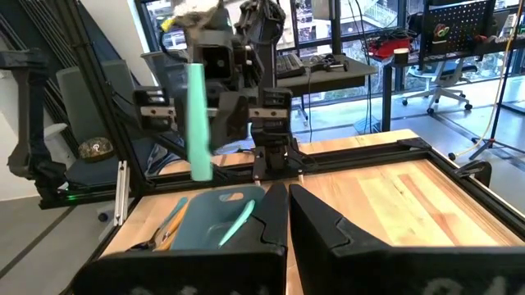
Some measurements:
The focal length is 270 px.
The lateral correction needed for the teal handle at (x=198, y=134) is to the left.
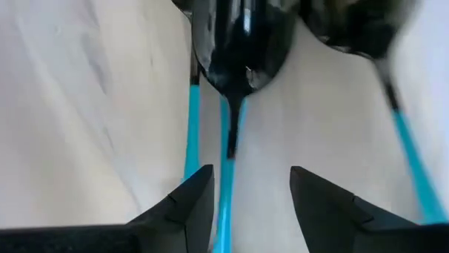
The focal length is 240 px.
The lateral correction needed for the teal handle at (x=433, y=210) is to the right.
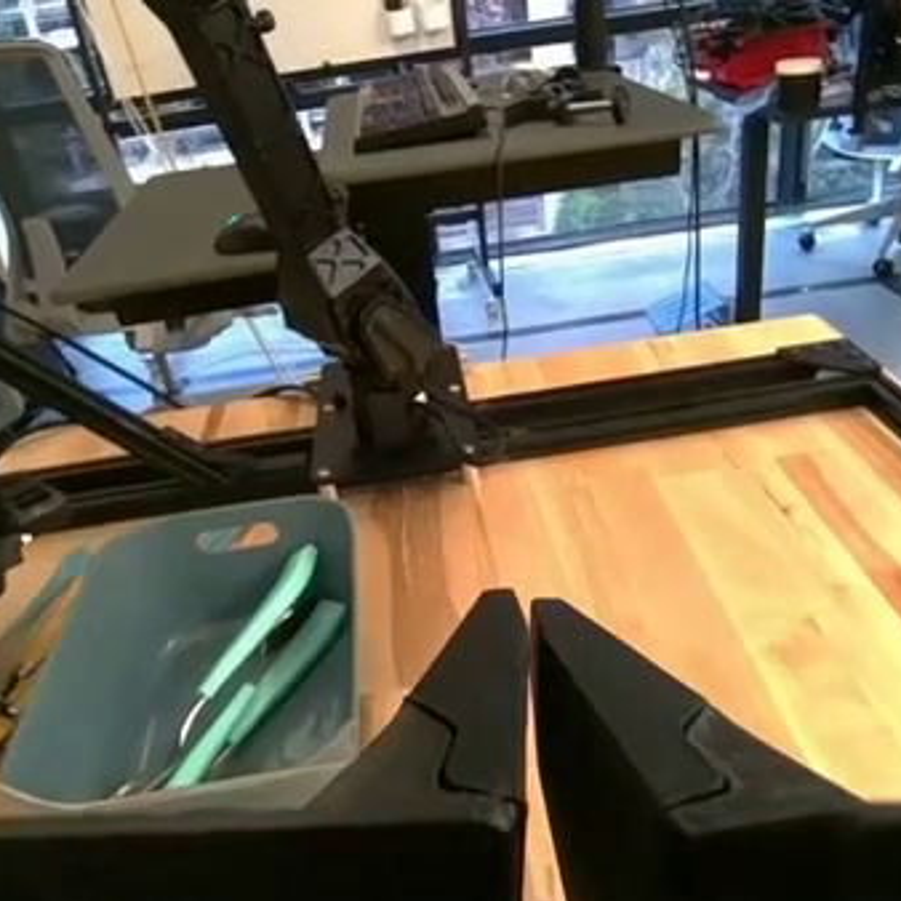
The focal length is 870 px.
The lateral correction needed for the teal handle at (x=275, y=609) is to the left.
